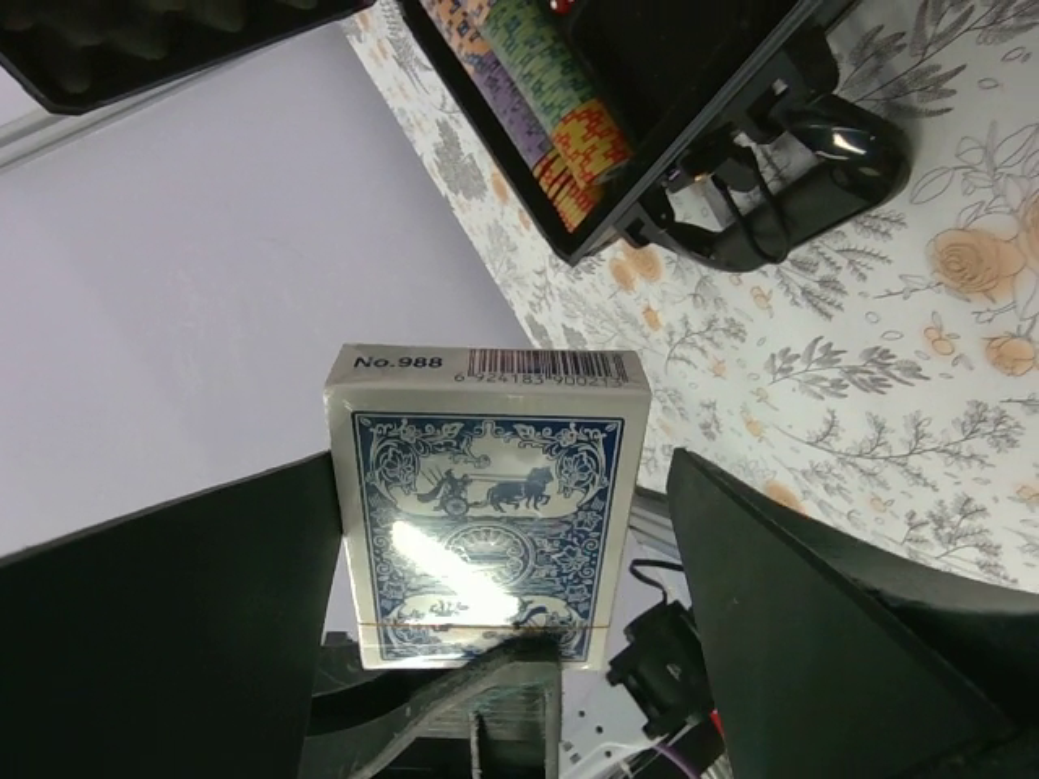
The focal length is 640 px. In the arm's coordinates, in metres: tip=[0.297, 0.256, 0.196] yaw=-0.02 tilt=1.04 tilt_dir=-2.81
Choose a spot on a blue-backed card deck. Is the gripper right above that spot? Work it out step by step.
Blue-backed card deck: at (484, 461)
Going straight down, the gripper lands at: (507, 466)
Error right in the picture ≈ 0.001 m
Error up in the picture ≈ 0.016 m
Picture right, in the arm's axes = (cos(yaw), sin(yaw)) = (cos(-0.02), sin(-0.02)) = (1.000, -0.020)
Picture up, in the arm's axes = (-sin(yaw), cos(yaw)) = (0.020, 1.000)
Move = error right × picture right + error up × picture up = 0.001 × (1.000, -0.020) + 0.016 × (0.020, 1.000) = (0.001, 0.016) m
New position = tip + move = (0.297, 0.256) + (0.001, 0.016) = (0.298, 0.272) m
Distance to move = √(0.001² + 0.016²) = 0.016 m
Lined up (within 0.02 m)? 0.016 < 0.02, so yes
